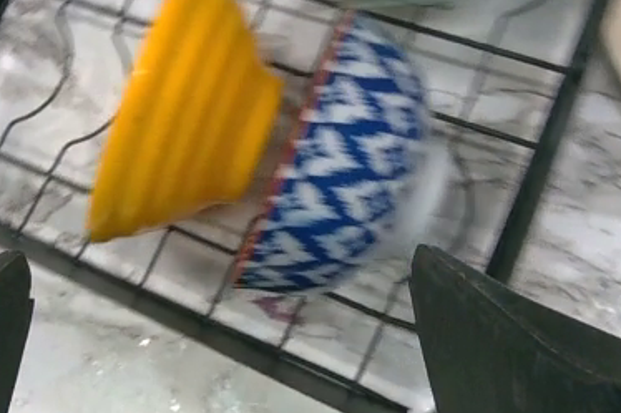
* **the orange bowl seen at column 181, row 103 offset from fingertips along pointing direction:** 0.081 metres
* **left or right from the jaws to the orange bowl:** left
